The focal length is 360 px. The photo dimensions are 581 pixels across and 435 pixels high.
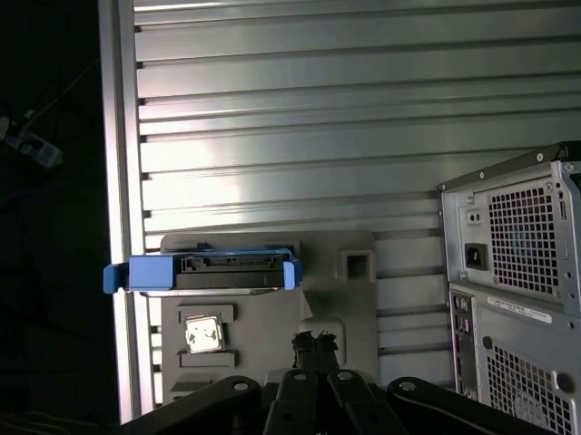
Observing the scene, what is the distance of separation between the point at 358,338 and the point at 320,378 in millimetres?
255

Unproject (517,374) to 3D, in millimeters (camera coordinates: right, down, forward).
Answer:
(167, 112, 261)

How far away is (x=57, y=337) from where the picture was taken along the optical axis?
1134mm

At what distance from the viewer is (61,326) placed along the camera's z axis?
1135 millimetres

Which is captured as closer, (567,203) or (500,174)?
(567,203)

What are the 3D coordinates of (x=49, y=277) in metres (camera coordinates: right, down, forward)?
(-0.770, 0.179, 1.136)

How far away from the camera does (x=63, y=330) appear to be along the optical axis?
1.135 meters

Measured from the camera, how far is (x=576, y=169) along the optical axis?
20.7 centimetres

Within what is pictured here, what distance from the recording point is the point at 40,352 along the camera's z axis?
1131 millimetres

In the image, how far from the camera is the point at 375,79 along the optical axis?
1.236 feet

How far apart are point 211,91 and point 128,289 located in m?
0.239

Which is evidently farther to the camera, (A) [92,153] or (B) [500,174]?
(A) [92,153]

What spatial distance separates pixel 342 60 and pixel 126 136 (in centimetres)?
23.9

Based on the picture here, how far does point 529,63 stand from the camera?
1.246 ft

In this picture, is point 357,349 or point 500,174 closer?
point 500,174

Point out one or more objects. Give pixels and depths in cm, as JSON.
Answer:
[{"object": "disk", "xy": [201, 272], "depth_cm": 21.5}, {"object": "metal table", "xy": [271, 117], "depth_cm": 37.4}, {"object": "blue rail", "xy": [150, 272], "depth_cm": 21.0}, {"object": "grey holder", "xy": [345, 299], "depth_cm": 36.2}]

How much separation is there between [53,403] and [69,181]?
28.05 inches

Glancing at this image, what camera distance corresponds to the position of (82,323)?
3.733 ft
